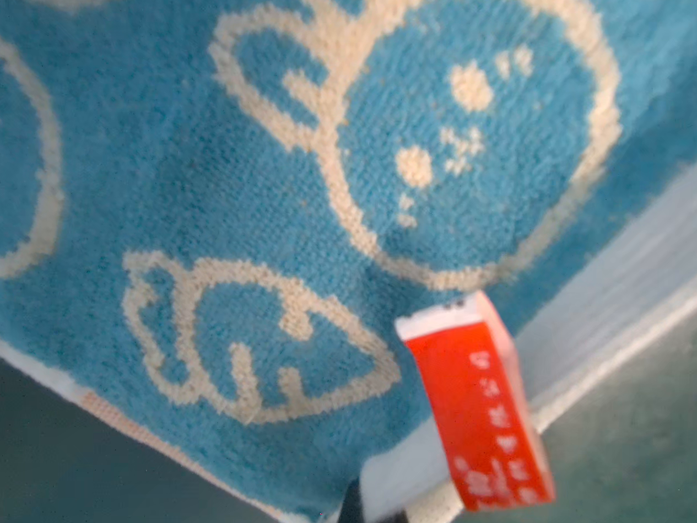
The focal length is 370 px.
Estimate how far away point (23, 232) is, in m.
0.087
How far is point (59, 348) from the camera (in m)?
0.095
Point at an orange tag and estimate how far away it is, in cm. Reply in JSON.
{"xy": [458, 339], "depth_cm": 6.8}
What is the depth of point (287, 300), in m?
0.081
